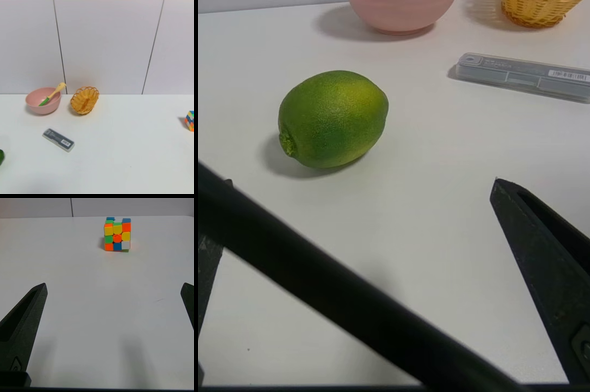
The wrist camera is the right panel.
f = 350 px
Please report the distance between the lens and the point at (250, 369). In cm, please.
15.9
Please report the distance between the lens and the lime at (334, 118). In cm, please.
22.4
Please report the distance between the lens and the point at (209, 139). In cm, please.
29.0
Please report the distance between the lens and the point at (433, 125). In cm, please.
31.1
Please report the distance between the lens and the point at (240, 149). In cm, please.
27.9
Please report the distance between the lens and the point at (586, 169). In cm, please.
27.5
